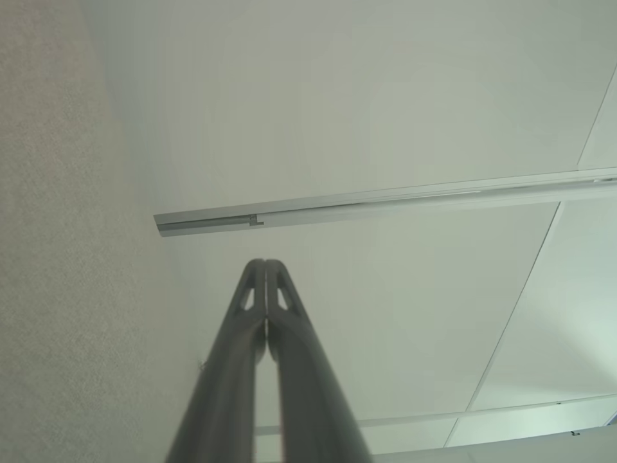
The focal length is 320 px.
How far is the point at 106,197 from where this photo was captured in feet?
0.91

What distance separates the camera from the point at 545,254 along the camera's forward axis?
92.5 centimetres

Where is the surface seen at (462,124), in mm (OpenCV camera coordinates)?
(321, -224, 702)

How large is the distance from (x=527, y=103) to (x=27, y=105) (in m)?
0.83

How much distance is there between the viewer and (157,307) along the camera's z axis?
14.19 inches

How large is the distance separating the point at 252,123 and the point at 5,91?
48.4 cm

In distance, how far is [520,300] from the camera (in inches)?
40.01

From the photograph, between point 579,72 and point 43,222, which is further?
point 579,72

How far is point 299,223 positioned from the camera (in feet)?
2.55

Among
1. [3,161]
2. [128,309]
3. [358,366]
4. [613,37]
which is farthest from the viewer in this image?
[358,366]

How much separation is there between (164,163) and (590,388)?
1884 mm

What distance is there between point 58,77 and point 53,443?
0.27 m

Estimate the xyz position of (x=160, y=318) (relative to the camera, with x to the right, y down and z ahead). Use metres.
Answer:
(-0.181, 0.108, 0.367)

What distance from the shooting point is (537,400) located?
1389 millimetres

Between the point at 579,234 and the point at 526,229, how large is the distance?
0.17 metres

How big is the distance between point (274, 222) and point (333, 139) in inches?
9.17

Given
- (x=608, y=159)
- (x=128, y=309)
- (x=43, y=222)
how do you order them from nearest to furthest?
(x=43, y=222), (x=128, y=309), (x=608, y=159)

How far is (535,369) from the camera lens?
1243 mm

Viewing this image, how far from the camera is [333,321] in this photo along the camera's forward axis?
970 millimetres

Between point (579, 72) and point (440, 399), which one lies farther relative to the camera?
point (440, 399)

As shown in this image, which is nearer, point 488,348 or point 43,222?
point 43,222

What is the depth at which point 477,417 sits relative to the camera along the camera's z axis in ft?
4.59

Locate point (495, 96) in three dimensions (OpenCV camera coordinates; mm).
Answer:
(376, -271, 678)
